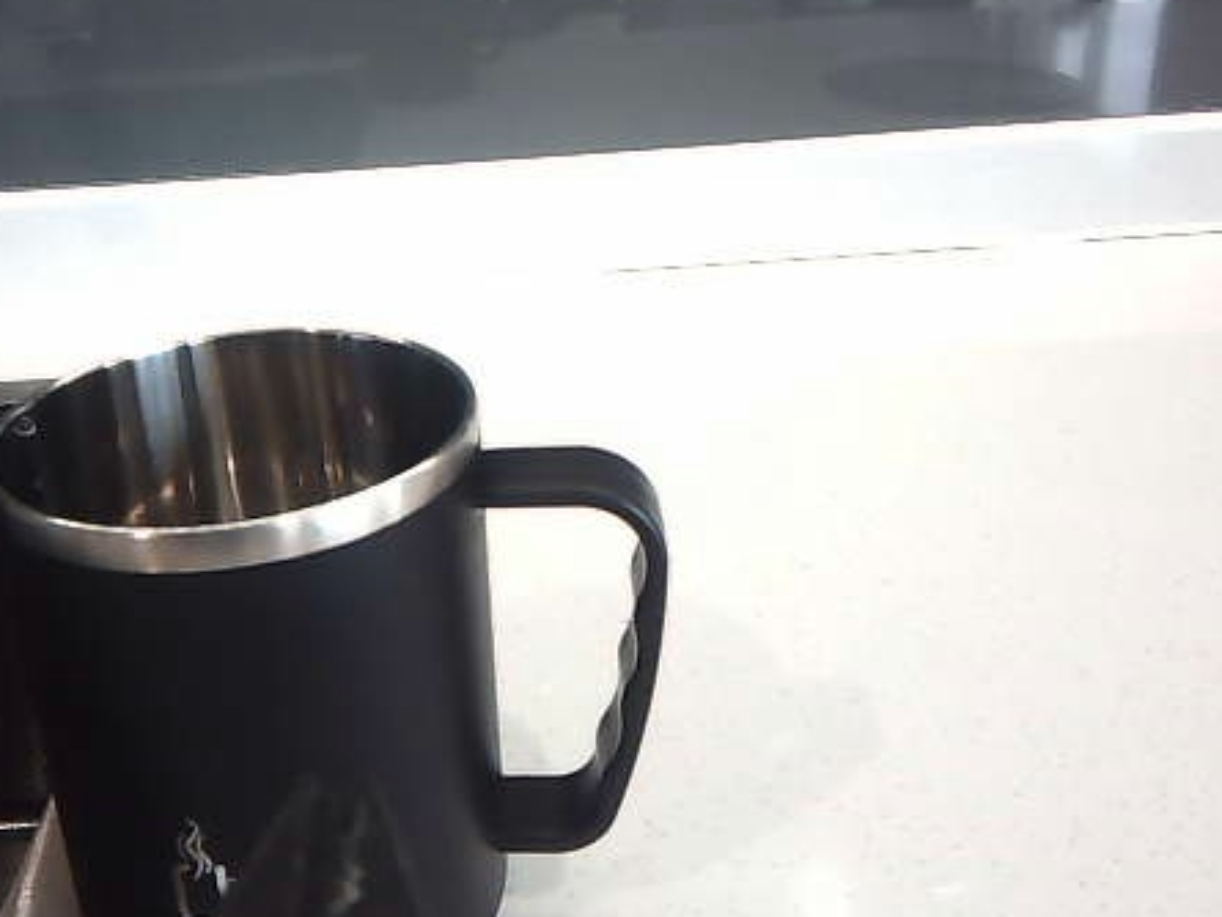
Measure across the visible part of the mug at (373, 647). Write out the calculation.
True size ≈ 10.6 cm
Opposite edges: (42, 725), (663, 580)
Size in pixels = √((663 − 42)² + (725 − 580)²) = 638 px
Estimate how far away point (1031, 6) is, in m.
0.590
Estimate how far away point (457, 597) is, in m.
0.211
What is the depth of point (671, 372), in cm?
50.3
